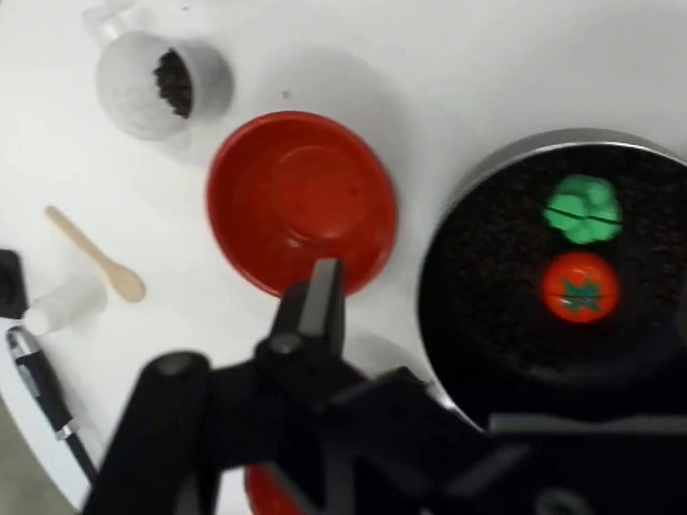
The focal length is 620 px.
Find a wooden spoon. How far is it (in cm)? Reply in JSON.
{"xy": [127, 282], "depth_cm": 62.8}
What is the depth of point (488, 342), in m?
0.534
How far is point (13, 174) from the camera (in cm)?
61.8
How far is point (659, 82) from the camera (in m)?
0.475
